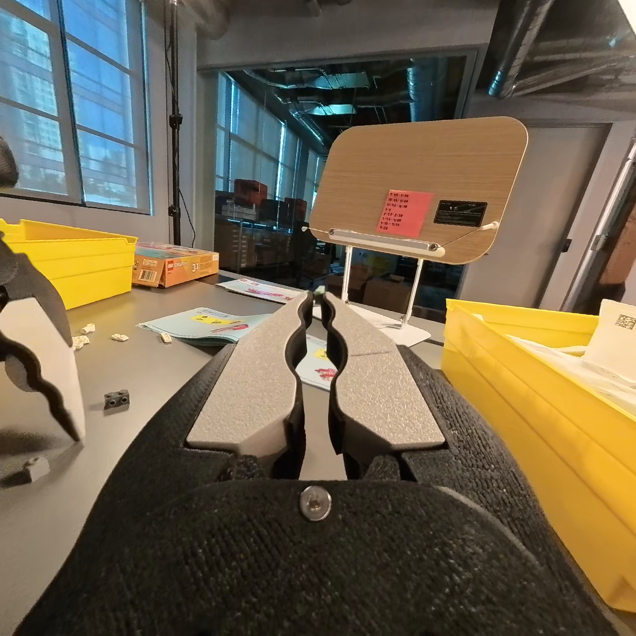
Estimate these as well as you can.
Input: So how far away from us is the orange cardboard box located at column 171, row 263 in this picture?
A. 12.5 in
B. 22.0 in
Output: B. 22.0 in
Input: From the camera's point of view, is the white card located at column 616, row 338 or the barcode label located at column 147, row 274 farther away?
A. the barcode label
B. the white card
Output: A. the barcode label
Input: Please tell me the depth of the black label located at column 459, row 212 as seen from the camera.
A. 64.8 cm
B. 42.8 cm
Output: B. 42.8 cm
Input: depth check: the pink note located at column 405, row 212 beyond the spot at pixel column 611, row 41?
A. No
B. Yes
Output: A. No
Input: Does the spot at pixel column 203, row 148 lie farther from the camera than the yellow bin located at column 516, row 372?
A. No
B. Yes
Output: B. Yes
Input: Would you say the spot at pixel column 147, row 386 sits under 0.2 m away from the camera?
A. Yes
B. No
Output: B. No
